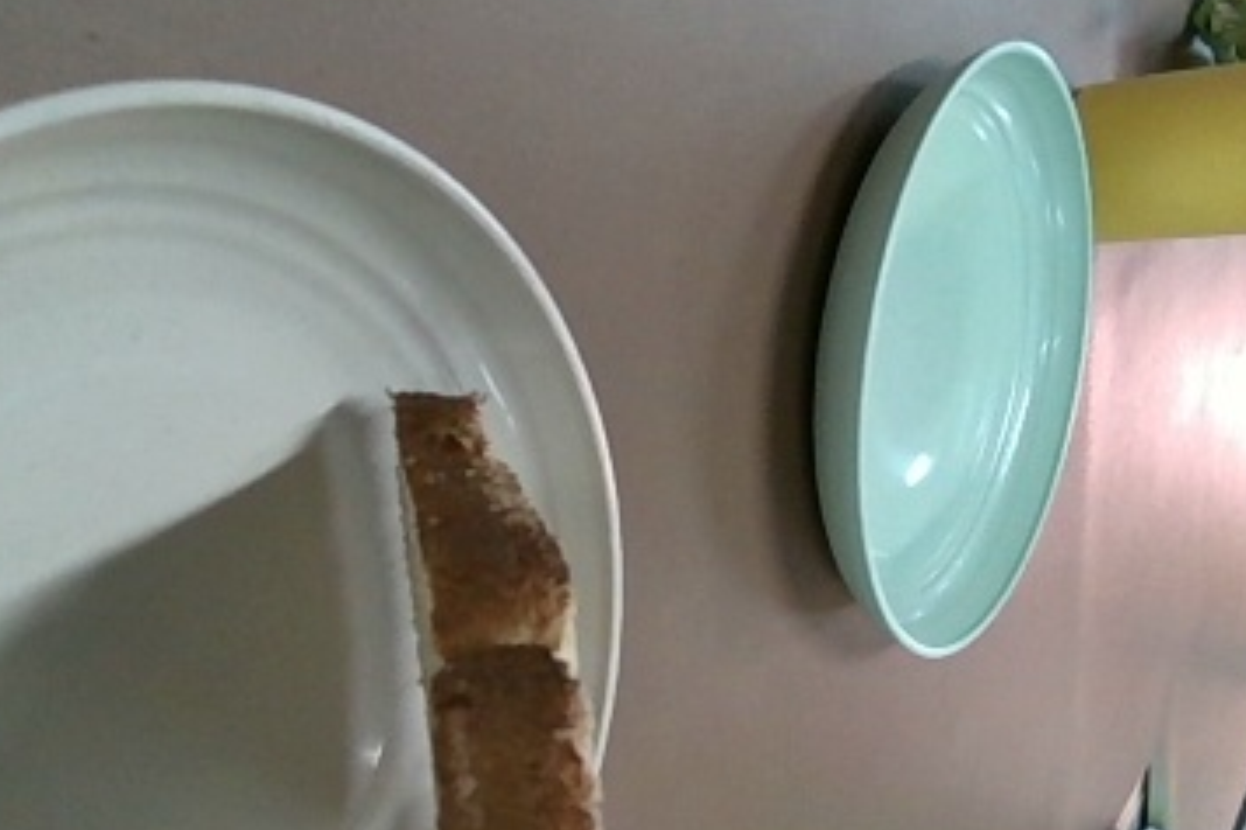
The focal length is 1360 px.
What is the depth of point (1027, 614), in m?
0.630
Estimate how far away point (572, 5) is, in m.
0.284
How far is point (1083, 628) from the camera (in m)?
0.720
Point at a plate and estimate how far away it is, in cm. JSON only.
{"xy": [950, 369], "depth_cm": 48.0}
